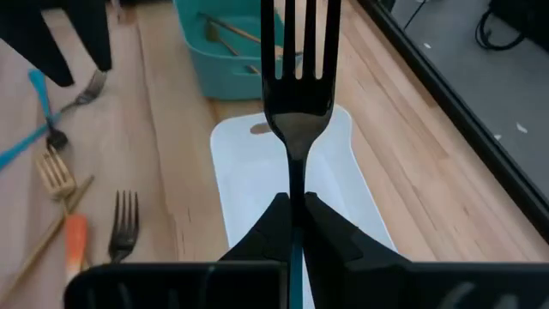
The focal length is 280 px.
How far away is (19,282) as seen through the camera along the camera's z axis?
0.847ft

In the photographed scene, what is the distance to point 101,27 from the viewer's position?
174 mm

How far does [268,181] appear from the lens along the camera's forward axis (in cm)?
32.3

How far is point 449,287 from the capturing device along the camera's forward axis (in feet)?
0.119

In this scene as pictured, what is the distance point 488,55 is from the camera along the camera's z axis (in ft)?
5.696

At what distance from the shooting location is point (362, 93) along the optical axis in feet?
1.323

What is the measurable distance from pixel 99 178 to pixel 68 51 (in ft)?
0.754

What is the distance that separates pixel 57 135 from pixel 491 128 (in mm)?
1819

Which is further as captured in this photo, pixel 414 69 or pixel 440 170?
pixel 414 69

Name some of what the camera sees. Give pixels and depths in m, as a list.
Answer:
- dark metal fork (298, 99): 0.101 m

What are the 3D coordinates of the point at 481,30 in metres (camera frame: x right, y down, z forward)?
(1.379, -0.820, 1.814)

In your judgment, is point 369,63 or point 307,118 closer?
point 307,118

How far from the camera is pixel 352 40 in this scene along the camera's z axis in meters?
0.459

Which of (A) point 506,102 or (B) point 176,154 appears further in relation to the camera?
(A) point 506,102

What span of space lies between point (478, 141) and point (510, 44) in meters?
1.977

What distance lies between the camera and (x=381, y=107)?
39.2cm

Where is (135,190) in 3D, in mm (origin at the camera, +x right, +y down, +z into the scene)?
(-151, 40, 309)

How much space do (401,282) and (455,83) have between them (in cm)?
192.7
